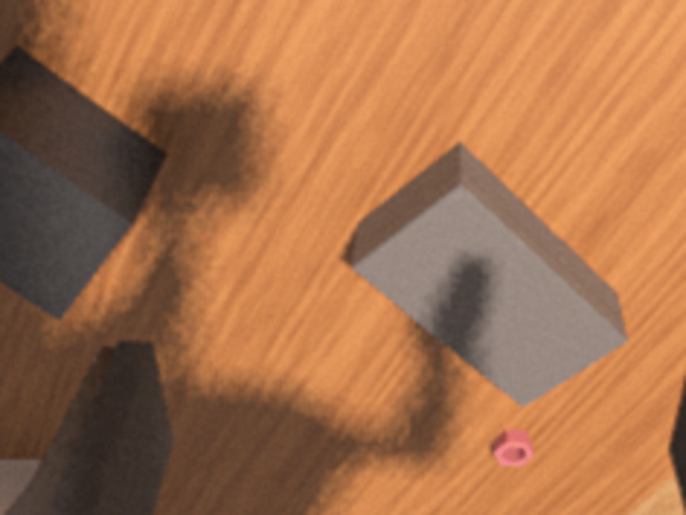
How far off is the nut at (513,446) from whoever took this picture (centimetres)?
Its depth is about 33.0 centimetres.
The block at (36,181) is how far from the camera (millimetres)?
Close to 244 millimetres.
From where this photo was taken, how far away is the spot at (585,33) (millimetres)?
243 millimetres from the camera.
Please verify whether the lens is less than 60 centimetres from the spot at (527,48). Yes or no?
Yes.
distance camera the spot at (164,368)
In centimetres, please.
33.3 centimetres.
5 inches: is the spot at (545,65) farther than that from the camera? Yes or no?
Yes.
